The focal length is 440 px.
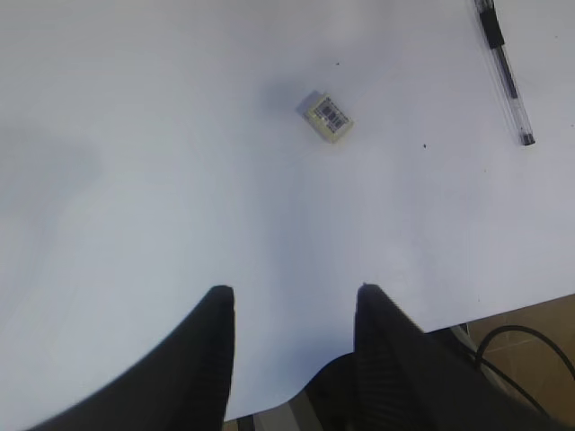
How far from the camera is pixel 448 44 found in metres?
0.354

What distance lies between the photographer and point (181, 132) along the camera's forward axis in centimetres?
32.1

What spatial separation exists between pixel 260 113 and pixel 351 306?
0.163 meters

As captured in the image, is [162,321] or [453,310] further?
[453,310]

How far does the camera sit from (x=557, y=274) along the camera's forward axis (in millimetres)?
372

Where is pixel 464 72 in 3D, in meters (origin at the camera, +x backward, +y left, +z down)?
(-0.356, -0.141, -0.103)

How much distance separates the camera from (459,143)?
14.01 inches

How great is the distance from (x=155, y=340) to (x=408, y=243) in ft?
0.668

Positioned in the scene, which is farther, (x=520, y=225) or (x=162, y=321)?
(x=520, y=225)

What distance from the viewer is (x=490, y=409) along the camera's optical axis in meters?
0.066

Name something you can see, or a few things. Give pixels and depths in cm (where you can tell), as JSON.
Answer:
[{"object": "eraser", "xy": [329, 117], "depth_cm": 32.4}, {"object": "cable", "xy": [527, 329]}]

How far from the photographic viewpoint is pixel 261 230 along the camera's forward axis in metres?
0.330

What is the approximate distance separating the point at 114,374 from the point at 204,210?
132 mm

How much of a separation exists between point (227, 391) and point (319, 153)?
24.3cm

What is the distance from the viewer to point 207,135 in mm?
324

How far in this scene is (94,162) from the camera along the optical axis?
0.312 m

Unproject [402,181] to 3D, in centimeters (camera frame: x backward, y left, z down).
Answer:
(-34.8, -9.0, -1.5)

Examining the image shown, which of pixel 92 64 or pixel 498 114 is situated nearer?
pixel 92 64
